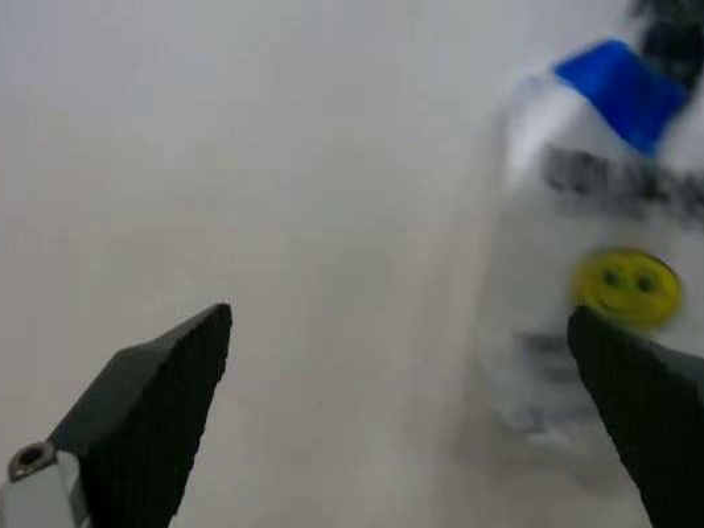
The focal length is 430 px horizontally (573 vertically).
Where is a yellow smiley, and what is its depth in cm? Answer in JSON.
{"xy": [624, 284], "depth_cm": 46.5}
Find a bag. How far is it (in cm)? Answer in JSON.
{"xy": [642, 217], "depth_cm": 44.8}
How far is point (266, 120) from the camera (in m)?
0.426
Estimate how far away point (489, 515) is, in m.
0.579
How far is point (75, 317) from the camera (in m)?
0.464
